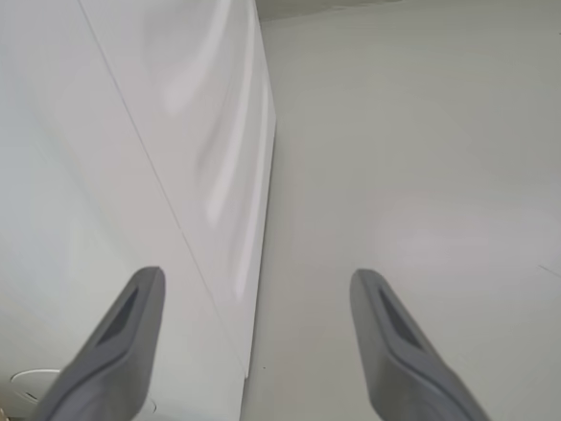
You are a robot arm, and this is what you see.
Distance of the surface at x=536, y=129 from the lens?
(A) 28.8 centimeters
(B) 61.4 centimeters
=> B
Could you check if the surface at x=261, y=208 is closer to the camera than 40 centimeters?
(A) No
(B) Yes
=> A
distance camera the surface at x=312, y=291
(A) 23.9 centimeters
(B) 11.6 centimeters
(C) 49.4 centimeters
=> C
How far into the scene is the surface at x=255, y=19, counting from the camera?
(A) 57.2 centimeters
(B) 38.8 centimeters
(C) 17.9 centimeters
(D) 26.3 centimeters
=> A
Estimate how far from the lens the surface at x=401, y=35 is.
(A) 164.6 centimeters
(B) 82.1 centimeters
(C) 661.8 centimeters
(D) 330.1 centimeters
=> B
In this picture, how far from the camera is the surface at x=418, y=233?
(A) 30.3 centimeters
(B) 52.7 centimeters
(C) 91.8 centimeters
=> B
